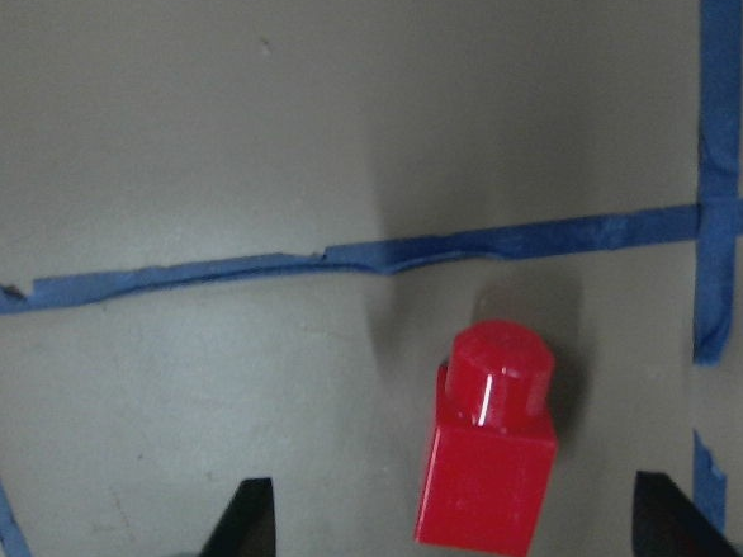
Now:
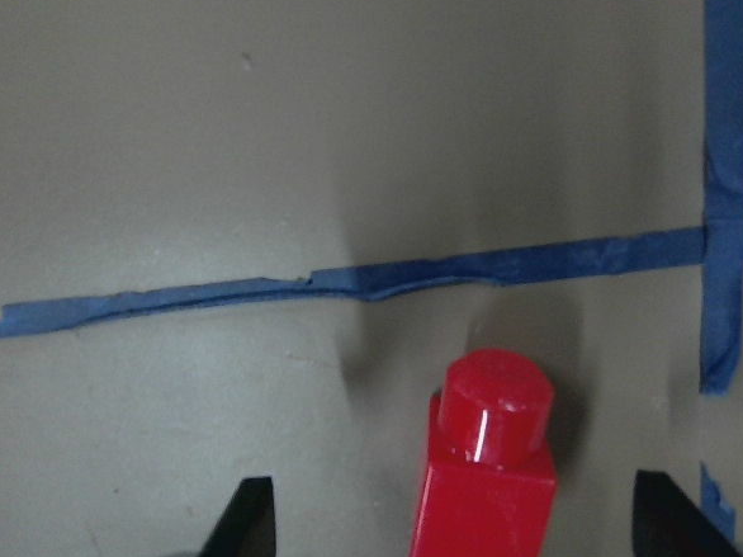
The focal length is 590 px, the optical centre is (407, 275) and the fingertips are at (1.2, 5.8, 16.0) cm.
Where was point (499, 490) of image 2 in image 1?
[502, 452]
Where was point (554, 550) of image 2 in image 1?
[554, 512]
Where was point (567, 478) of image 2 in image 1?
[567, 441]
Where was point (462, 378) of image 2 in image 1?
[468, 347]
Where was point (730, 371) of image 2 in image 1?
[722, 343]
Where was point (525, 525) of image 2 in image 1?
[526, 486]
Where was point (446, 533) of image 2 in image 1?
[453, 491]
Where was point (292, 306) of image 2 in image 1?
[307, 280]
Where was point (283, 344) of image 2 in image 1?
[298, 316]
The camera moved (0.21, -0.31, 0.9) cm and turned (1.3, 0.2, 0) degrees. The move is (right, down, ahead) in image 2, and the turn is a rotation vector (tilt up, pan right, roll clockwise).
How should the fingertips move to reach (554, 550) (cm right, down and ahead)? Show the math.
In image 1: (554, 512)
Lens distortion: small
With the camera's turn undone = (554, 512) rotated by (-1.3, -0.2, 0) degrees = (553, 527)
Disparity in y = 527 − 550 = -23 px
Pixels from centre = 527 − 275 = 252 px
Depth = (focal length × move down − pixels from centre × move ahead) ÷ disparity = (590 × (-0.31) − 252 × 0.9) ÷ (-23) = (-182.9 − 226.8) ÷ (-23) = -409.7 ÷ (-23) = 17.8 cm
Right of the camera = (x − centre x) × depth ÷ focal length = (554 − 407) × 17.8 ÷ 590 = 4.4 cm
Down from the camera = (y − centre y) × depth ÷ focal length = (550 − 275) × 17.8 ÷ 590 = 8.3 cm
Offset = (right, down, depth) − fingertips = (4.4, 8.3, 17.8) − (1.2, 5.8, 16.0) = (3.2, 2.5, 1.8) cm
Between the fingers? no
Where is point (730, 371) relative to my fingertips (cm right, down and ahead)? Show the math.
In image 1: (722, 343)
Lens distortion: small, but the point shifts too little to triangulate reliably
Depth ≈ 16.2 cm
Right of the camera = (x − centre x) × depth ÷ focal length = (730 − 407) × 16.2 ÷ 590 = 8.9 cm
Down from the camera = (y − centre y) × depth ÷ focal length = (371 − 275) × 16.2 ÷ 590 = 2.6 cm
Offset = (right, down, depth) − fingertips = (8.9, 2.6, 16.2) − (1.2, 5.8, 16.0) = (7.7, -3.2, 0.2) cm
Between the fingers? no
